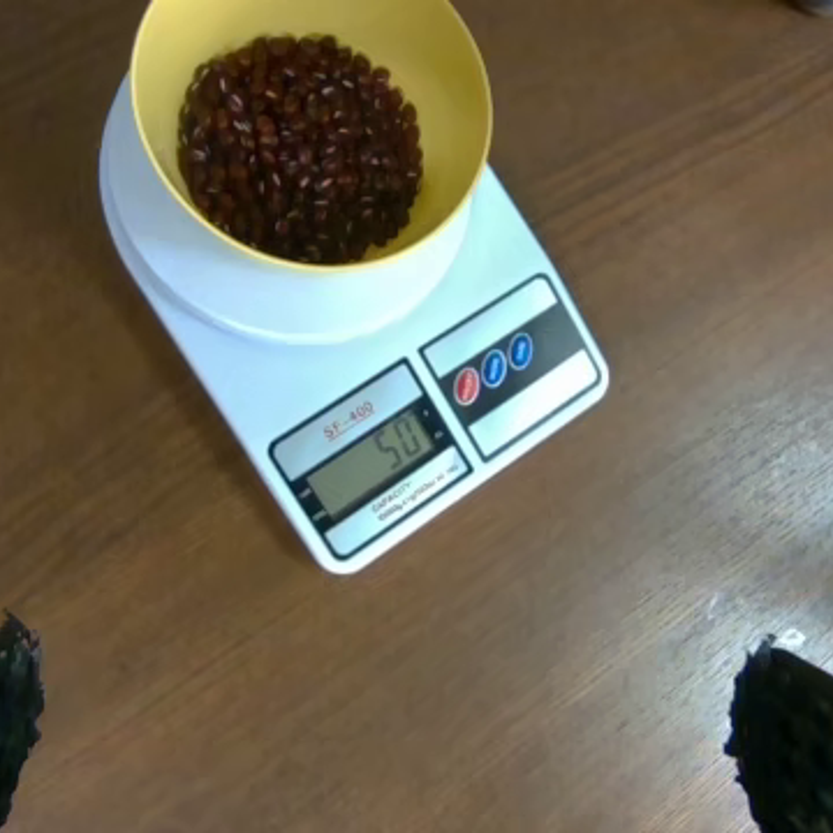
### Figure out the three-component gripper-frame offset to the pale yellow bowl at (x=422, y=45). A rough figure will do. Say it as you would aloud.
Zero inches to the right; three inches up; nine inches forward.

### How far does the arm still need to advance before the fingertips are even with the white scale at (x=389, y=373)? A rough figure will do. Say it as you would aloud.
Eight inches.

### Report fingertip-to-display at (x=394, y=447) range. A rough figure will do. Say it as you would aloud.
Eight inches.

